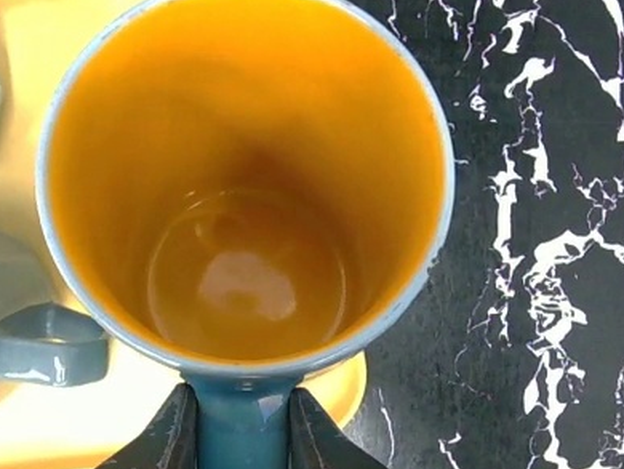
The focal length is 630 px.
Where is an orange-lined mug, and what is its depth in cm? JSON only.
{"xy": [247, 168], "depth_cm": 15.1}
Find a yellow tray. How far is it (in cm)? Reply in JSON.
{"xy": [32, 24], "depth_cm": 27.4}
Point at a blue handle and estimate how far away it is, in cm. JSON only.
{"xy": [242, 416], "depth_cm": 12.1}
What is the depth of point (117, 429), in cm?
30.6
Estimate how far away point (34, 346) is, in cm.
19.8
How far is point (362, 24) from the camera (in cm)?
10.6
